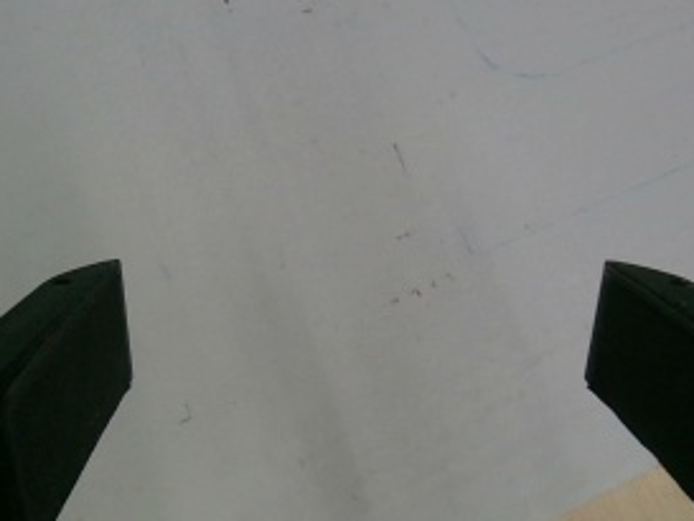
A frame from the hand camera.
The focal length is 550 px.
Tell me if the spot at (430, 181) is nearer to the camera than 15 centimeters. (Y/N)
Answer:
N
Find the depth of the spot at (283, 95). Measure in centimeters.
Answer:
27.0 centimeters
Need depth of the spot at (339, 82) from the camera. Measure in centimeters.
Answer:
27.6 centimeters
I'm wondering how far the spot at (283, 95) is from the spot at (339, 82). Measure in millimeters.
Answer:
29 millimeters
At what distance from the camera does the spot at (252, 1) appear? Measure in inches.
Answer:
10.9 inches
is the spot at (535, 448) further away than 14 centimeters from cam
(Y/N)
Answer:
Y
